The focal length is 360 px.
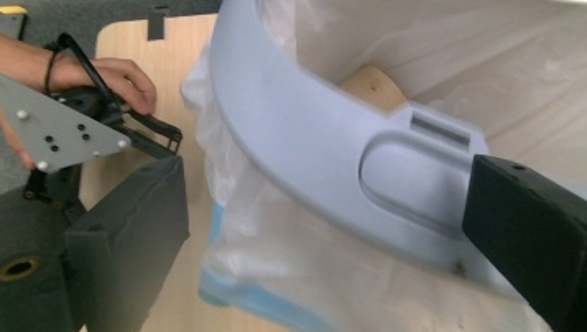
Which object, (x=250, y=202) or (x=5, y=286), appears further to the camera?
(x=250, y=202)

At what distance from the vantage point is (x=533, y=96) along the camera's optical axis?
23.5cm

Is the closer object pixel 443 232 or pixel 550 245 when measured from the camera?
pixel 550 245

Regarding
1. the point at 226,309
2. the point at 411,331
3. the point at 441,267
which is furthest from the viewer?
the point at 226,309

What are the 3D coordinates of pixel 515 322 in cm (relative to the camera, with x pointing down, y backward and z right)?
(4.8, -11.0, 6.8)

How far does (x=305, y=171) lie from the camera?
108 mm

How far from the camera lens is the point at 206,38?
1.451 feet

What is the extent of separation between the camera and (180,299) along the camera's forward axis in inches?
12.73

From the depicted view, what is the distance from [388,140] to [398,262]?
0.133 feet

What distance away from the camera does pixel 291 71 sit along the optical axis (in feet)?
0.381

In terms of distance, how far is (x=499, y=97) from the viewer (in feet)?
0.856

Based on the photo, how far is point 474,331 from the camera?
0.394ft

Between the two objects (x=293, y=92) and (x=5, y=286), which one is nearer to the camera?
(x=5, y=286)

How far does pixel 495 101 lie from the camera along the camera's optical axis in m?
0.265

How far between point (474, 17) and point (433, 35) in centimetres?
3.2

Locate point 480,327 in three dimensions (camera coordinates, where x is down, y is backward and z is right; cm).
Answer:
(5.3, -11.8, 6.1)

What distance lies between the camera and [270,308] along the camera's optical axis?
0.575 feet

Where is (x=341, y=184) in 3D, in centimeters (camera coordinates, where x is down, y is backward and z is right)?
(0.5, -10.6, 1.4)

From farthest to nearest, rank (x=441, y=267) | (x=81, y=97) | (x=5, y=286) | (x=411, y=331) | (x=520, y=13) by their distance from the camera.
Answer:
(x=81, y=97), (x=520, y=13), (x=411, y=331), (x=441, y=267), (x=5, y=286)

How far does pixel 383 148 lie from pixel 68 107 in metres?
0.228

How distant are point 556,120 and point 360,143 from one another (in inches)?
7.33

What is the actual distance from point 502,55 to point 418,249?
0.199 metres

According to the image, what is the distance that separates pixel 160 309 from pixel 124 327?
28.4cm
